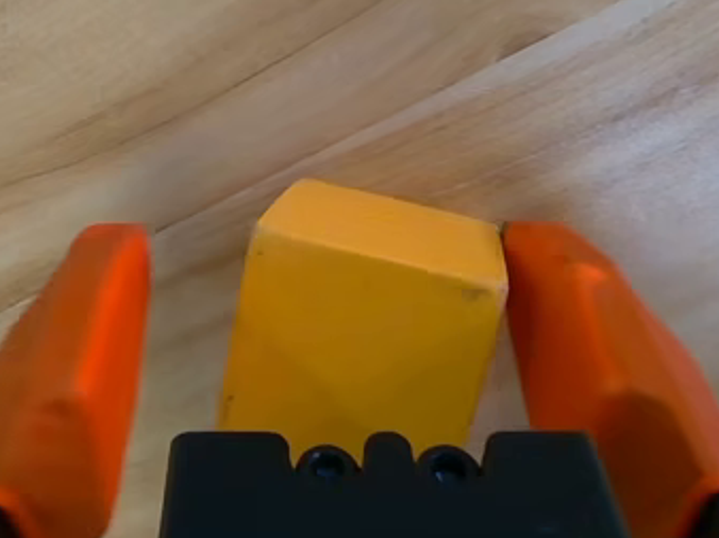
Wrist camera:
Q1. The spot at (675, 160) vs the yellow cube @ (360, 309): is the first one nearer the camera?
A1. No

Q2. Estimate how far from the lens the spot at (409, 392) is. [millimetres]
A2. It's 129 mm away.

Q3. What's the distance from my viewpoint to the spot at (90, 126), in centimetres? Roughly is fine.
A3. The camera is 16 cm from the spot at (90, 126).

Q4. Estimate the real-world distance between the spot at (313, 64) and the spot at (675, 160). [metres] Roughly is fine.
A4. Roughly 0.07 m in a straight line.

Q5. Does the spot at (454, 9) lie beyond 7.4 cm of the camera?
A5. Yes

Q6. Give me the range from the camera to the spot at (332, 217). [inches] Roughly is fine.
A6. Roughly 5 in from the viewpoint.

